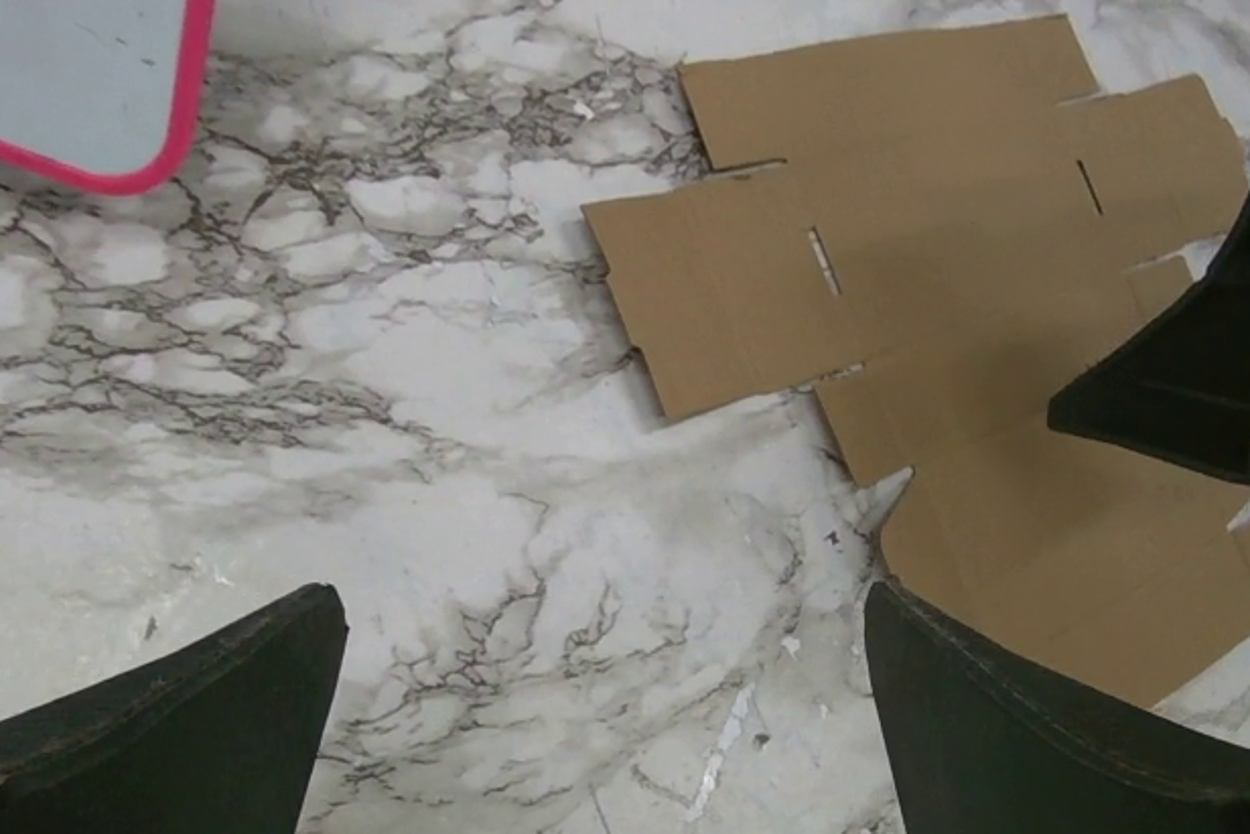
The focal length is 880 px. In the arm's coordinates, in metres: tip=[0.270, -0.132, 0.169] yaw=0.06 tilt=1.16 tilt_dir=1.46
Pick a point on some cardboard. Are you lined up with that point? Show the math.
Cardboard: at (912, 268)
Going straight down, the gripper lands at: (446, 661)
Offset right in the picture ≈ 0.194 m
Offset up in the picture ≈ 0.176 m
Picture right, in the arm's axes = (cos(yaw), sin(yaw)) = (cos(0.06), sin(0.06)) = (0.998, 0.060)
Picture up, in the arm's axes = (-sin(yaw), cos(yaw)) = (-0.060, 0.998)
Move = offset right × picture right + offset up × picture up = 0.194 × (0.998, 0.060) + 0.176 × (-0.060, 0.998) = (0.183, 0.187) m
New position = tip + move = (0.270, -0.132) + (0.183, 0.187) = (0.453, 0.055) m
Length of the move = √(0.183² + 0.187²) = 0.262 m
Lined up (within 0.02 m)? 0.262 ≥ 0.02, so no
